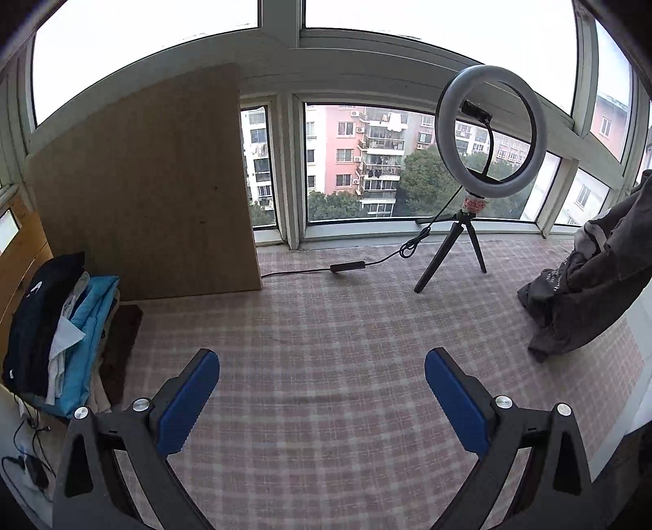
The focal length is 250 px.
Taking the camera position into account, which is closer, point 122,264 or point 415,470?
point 415,470

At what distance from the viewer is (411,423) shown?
0.284 meters

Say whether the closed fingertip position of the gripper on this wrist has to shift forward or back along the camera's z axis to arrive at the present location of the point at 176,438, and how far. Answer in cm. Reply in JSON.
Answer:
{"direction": "back", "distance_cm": 7.0}

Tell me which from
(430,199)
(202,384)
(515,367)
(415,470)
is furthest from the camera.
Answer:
(430,199)

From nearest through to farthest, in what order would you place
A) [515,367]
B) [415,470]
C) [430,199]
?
[415,470] → [515,367] → [430,199]

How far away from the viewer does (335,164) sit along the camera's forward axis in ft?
1.631

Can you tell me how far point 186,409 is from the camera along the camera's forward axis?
0.072m

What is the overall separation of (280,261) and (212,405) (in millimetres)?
318

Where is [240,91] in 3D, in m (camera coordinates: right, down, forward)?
(-0.122, -0.278, 0.295)

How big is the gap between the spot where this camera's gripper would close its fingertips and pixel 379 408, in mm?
246

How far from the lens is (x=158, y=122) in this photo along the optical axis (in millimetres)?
270

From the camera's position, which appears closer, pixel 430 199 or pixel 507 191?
pixel 507 191

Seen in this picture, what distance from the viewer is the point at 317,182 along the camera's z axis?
1.711ft

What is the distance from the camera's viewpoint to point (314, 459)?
25.7 centimetres

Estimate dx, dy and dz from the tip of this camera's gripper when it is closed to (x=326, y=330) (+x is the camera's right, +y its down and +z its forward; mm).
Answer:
(10, 58, 273)

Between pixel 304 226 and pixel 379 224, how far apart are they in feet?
0.614

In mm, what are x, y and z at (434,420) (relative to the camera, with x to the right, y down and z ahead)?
(161, 208, 284)

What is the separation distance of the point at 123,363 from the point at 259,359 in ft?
0.842

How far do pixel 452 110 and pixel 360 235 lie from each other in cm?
35.2

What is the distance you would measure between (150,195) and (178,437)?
40.3cm

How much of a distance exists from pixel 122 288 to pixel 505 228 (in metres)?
1.043

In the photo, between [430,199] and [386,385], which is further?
[430,199]

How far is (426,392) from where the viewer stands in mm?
317

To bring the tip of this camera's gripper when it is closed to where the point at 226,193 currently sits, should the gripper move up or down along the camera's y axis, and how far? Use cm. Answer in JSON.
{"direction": "up", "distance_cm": 15.8}

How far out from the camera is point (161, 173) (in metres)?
0.318

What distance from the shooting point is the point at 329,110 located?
1.326 ft

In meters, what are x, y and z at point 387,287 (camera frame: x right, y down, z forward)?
(0.128, 0.026, 0.469)
